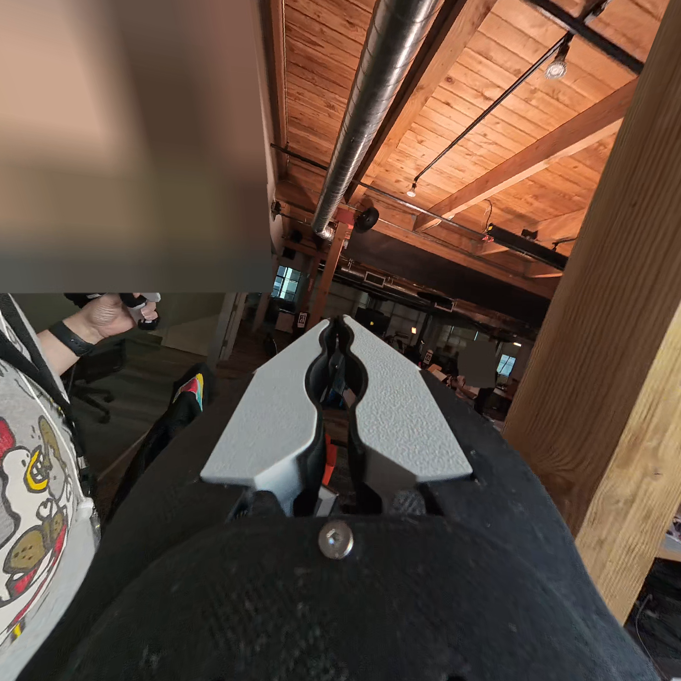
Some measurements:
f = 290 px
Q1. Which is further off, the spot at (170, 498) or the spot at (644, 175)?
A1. The spot at (644, 175)

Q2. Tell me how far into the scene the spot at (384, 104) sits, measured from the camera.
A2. 164.7cm

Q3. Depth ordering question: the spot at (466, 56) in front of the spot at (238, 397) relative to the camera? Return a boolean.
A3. False

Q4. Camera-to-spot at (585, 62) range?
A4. 187.1cm

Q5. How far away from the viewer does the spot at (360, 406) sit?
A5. 8.2cm

